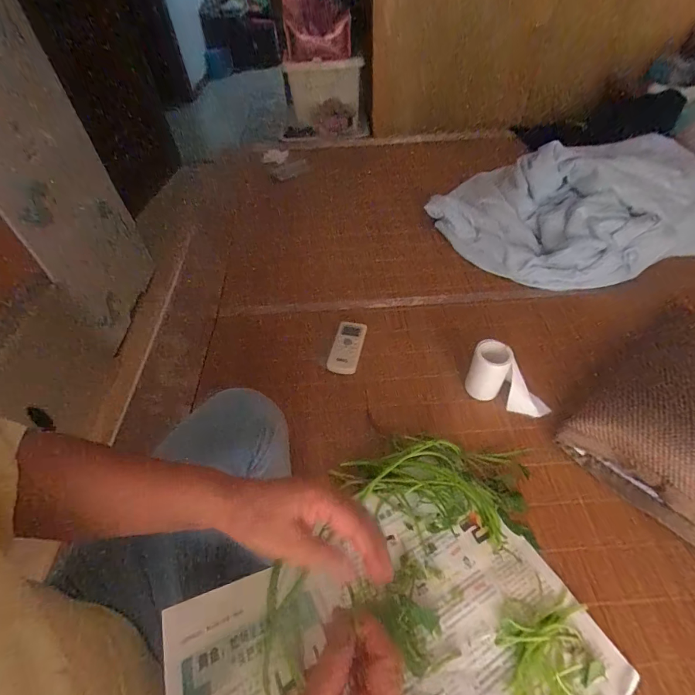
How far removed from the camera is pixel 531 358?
0.796m

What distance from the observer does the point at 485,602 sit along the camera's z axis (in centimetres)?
46.9

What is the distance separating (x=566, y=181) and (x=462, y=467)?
3.301 feet

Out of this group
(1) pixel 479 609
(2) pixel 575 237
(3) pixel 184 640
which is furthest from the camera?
(2) pixel 575 237

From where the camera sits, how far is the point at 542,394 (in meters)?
0.780

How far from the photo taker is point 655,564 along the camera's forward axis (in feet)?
1.642

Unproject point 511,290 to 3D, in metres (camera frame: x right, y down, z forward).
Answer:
(0.384, -0.133, 0.882)

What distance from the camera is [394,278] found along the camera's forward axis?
3.024ft

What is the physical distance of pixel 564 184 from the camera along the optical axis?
112.7 cm

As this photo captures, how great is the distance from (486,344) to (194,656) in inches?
21.76

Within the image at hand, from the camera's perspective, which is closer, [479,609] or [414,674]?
[414,674]

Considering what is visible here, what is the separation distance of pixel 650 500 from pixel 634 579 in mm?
117

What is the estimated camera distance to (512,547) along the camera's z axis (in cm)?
50.2

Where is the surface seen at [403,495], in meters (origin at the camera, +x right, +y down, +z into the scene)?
(0.082, 0.218, 0.554)

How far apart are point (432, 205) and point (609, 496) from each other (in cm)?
88.1

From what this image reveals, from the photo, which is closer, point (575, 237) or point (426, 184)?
point (575, 237)

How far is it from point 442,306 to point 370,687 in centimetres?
72.6

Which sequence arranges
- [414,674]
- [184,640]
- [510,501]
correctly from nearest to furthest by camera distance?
1. [184,640]
2. [414,674]
3. [510,501]

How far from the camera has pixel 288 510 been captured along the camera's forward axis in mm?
298

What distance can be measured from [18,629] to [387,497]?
426 millimetres

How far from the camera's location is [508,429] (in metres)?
0.630

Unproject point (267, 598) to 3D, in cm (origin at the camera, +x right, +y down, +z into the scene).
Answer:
(-8.7, 27.2, 40.7)

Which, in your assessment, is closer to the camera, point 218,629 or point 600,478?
point 218,629
